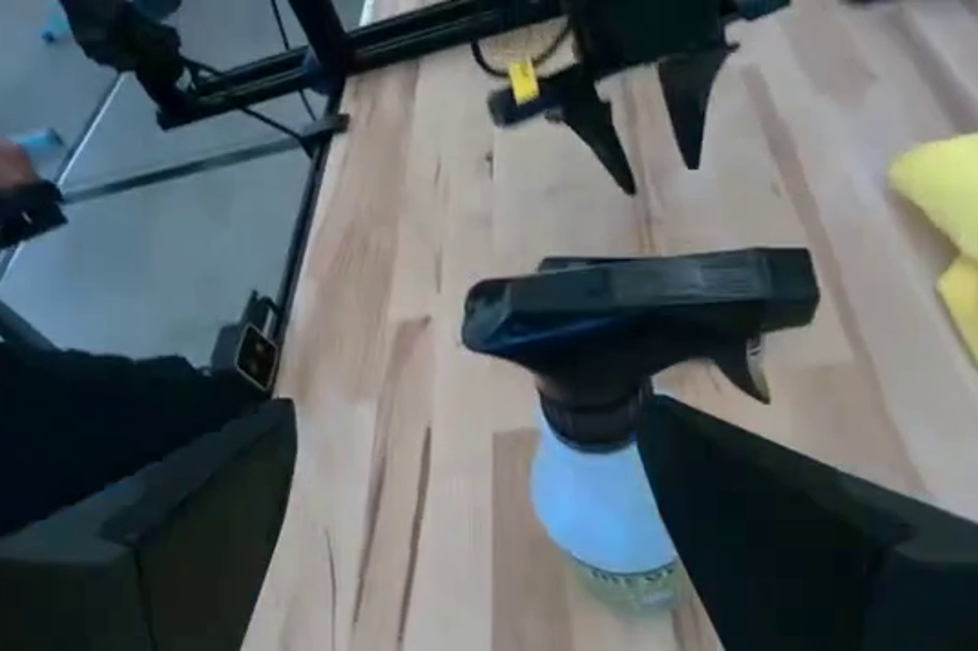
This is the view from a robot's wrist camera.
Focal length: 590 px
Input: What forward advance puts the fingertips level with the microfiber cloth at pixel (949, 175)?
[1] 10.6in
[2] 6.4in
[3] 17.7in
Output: 1
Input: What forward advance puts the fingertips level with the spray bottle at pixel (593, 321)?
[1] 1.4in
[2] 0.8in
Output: 1
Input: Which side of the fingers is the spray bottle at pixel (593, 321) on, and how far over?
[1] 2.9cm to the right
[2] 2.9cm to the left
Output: 1
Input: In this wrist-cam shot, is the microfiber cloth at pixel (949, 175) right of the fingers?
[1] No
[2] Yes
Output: 2
